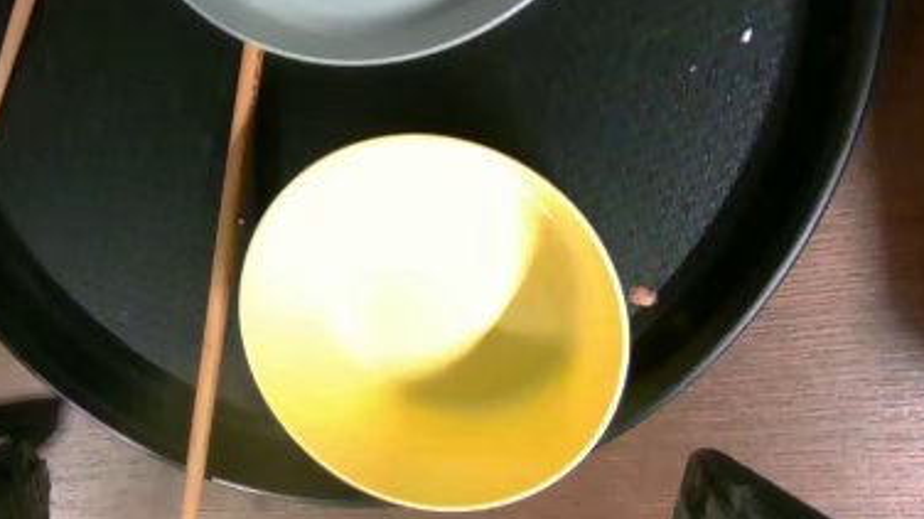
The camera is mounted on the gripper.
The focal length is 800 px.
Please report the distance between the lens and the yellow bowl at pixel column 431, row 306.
The yellow bowl at pixel column 431, row 306 sits about 28.6 cm away.
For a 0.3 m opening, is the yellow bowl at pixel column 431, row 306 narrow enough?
Yes
